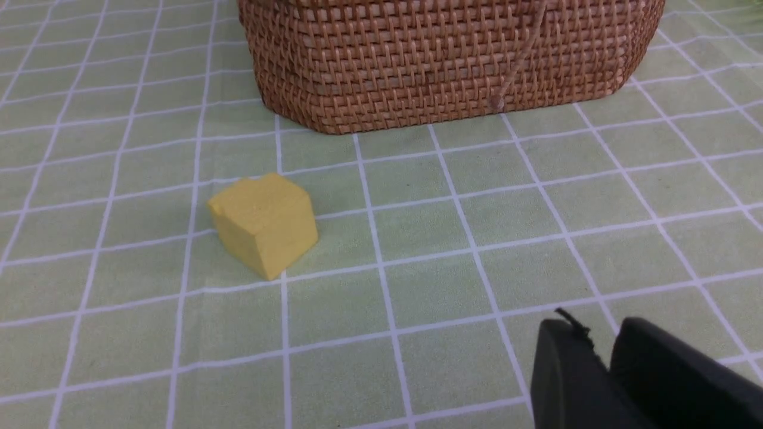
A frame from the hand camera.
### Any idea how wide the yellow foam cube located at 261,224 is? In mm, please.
50

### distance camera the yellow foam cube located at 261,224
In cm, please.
24.2

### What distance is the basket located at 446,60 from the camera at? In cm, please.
31.1

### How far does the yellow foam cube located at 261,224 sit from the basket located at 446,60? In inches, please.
5.8

